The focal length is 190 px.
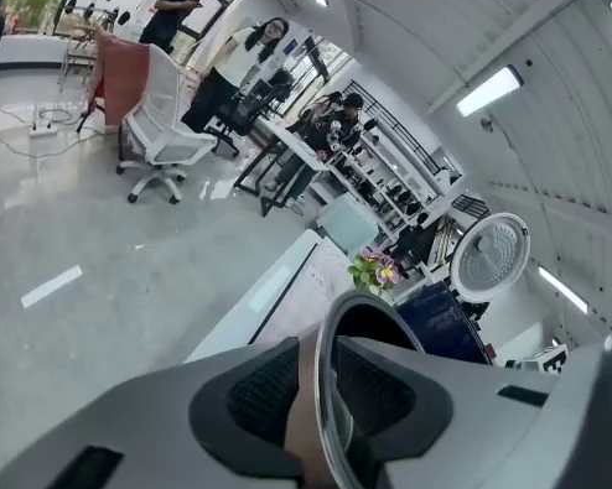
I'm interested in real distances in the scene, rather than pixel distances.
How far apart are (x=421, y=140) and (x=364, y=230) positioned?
2915mm

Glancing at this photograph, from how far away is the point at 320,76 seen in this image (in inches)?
137.81

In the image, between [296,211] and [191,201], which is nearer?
[191,201]

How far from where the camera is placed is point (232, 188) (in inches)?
72.78

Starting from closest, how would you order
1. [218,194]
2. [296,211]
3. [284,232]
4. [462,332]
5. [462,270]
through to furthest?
[462,332] → [462,270] → [218,194] → [284,232] → [296,211]

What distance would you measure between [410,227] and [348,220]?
4.375 ft

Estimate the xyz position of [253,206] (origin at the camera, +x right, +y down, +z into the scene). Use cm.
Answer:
(-54.9, -40.0, 190.8)

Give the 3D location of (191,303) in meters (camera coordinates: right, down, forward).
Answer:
(-0.605, 0.311, 0.887)

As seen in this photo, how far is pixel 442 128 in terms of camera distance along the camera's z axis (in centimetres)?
272.8

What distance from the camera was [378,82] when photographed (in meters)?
3.143

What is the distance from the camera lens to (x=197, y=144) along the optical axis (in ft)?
3.281

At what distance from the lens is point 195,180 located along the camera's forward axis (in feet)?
4.993

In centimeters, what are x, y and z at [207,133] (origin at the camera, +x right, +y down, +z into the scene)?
(-134.2, -151.4, 219.2)

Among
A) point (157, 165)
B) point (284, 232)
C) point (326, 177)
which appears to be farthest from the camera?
point (326, 177)

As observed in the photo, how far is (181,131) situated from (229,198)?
89.7cm

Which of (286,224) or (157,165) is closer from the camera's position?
(157,165)

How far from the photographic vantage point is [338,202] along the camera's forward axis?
222.3cm

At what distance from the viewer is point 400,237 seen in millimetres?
2958

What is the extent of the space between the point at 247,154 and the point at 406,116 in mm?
3349

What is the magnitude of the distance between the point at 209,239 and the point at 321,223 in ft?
4.749

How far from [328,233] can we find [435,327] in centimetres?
213.3

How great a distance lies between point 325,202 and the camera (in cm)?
369.2

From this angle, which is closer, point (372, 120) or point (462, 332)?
point (462, 332)
